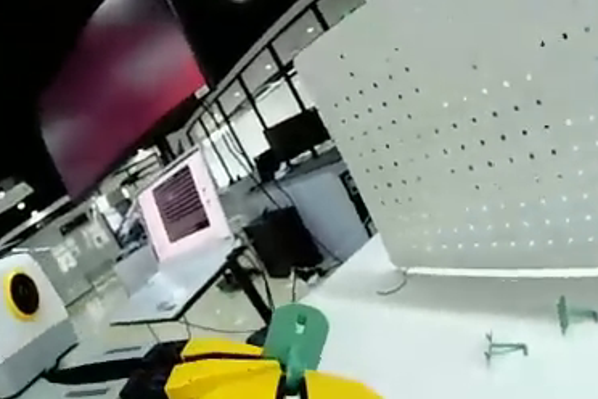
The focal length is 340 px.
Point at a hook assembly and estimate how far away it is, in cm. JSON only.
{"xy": [296, 335], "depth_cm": 13.2}
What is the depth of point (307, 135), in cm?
296.4
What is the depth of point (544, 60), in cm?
22.1
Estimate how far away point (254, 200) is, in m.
3.054
